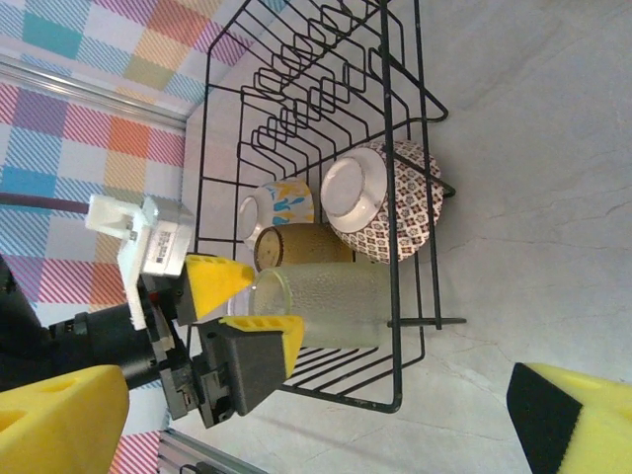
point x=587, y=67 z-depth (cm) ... 27
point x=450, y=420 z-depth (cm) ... 32
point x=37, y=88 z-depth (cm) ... 81
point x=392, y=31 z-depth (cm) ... 43
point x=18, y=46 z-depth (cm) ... 75
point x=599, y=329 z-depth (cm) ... 25
